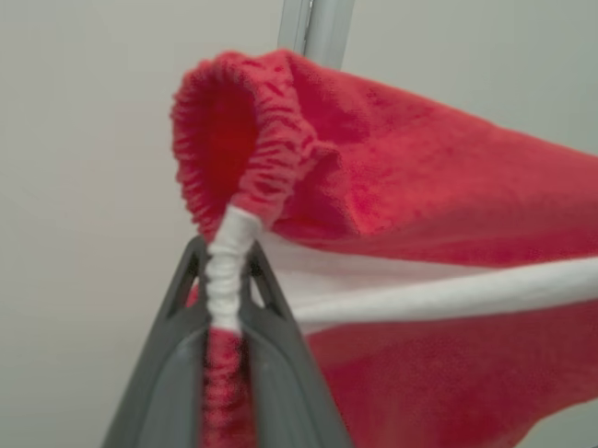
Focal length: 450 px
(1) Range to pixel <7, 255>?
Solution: Approx. 41.3 cm.
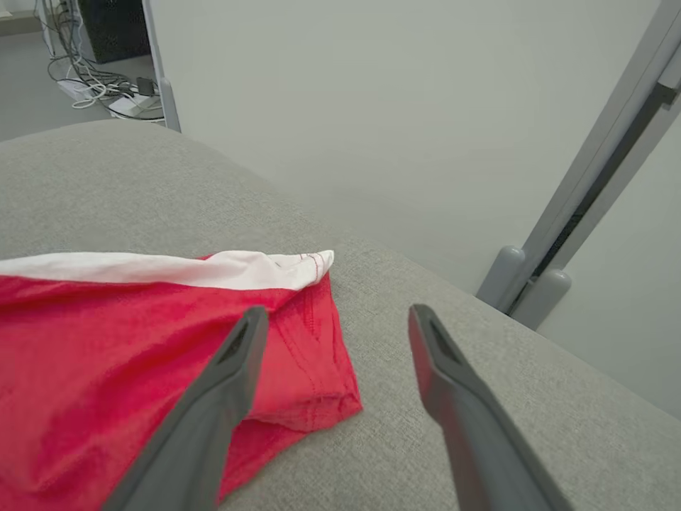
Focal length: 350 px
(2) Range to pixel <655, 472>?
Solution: Approx. 16.6 cm.
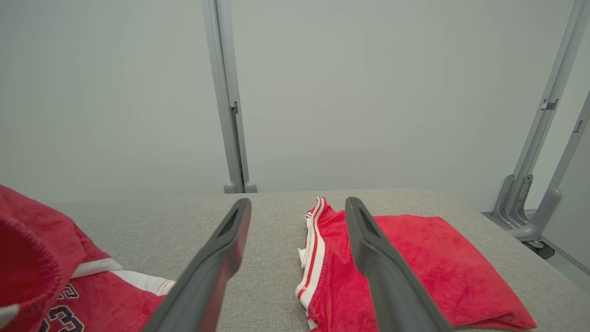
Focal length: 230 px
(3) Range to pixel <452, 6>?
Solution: Approx. 73.8 cm.
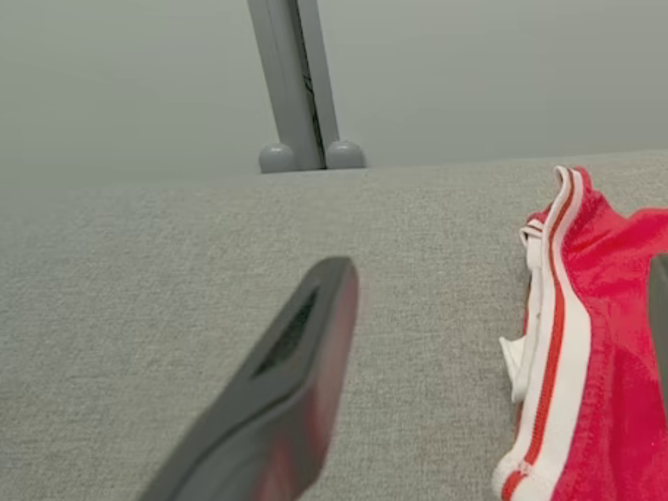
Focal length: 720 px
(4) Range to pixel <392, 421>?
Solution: Approx. 24.3 cm.
